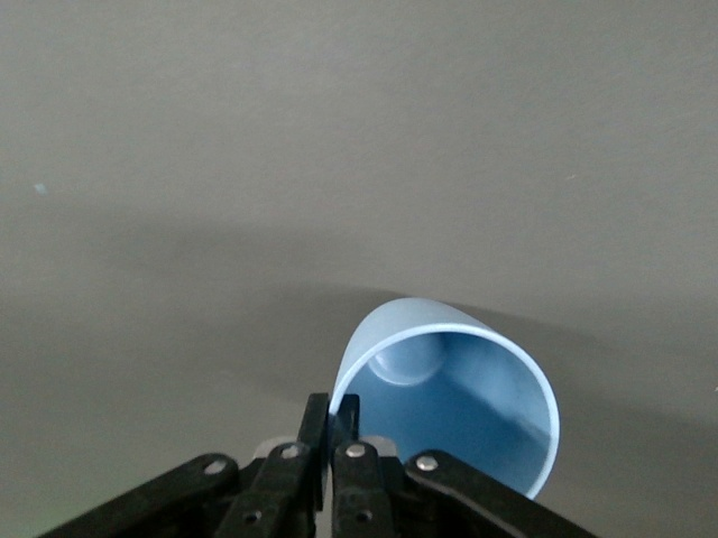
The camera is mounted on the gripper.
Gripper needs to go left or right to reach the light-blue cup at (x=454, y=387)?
right

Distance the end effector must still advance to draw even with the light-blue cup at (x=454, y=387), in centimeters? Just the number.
6.3

